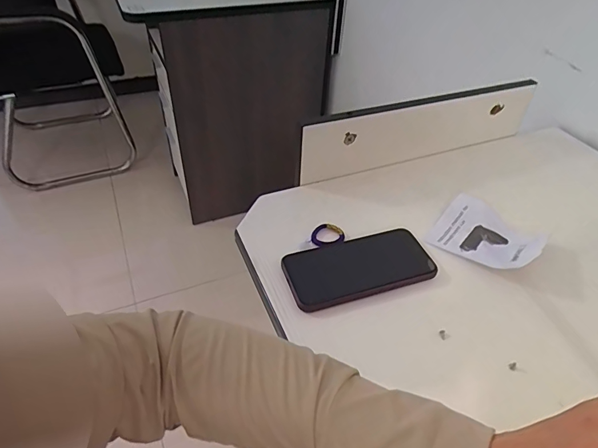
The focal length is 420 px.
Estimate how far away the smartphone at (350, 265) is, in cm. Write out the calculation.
Edges: (289, 286), (423, 249)
Real size parallel to the image plane ≈ 15.6 cm
Size in pixels = √((423 − 289)² + (286 − 249)²) = 139 px
Distance from the camera = focal length × real size ÷ size in pixels = 420 × 15.6 ÷ 139 = 47.1 cm
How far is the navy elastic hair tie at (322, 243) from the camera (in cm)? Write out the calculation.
Edges: (310, 240), (344, 233)
Real size parallel to the image plane ≈ 4.2 cm
Size in pixels = √((344 − 310)² + (240 − 233)²) = 35 px
Distance from the camera = focal length × real size ÷ size in pixels = 420 × 4.2 ÷ 35 = 50.4 cm
